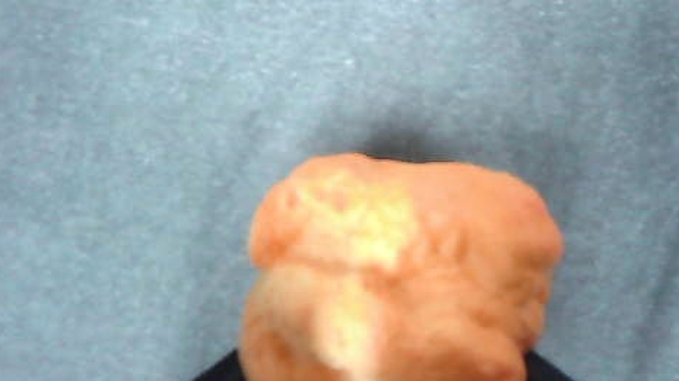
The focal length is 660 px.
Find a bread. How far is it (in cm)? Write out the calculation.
Position in the image: (396, 299)
Endpoints: (240, 352), (526, 378)
Size in the image = √((526 - 240)² + (378 - 352)²) = 287 px
True size ≈ 4.5 cm
Depth = focal length × true size / size in the image = 660 × 4.5 / 287 = 10.3 cm
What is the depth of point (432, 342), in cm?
9.3
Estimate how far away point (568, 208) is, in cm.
14.6
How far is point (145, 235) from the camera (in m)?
0.15
